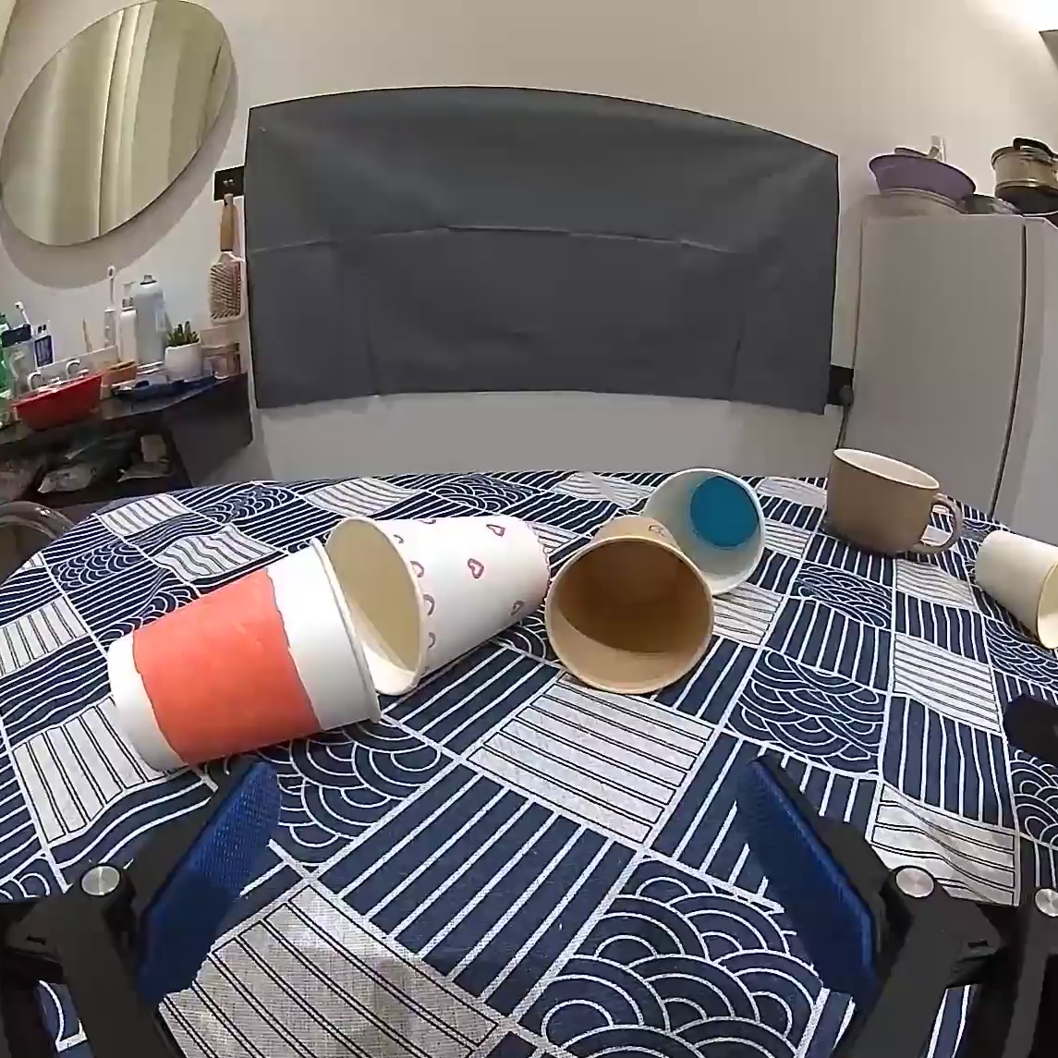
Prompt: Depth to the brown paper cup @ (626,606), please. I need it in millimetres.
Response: 268 mm

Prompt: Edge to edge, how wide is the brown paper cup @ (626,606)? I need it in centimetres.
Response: 7.1 cm

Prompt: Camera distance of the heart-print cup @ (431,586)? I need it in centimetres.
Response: 21.3 cm

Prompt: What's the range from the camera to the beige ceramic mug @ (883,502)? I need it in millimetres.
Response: 366 mm

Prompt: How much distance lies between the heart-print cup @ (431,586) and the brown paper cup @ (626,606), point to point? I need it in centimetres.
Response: 10.2 cm

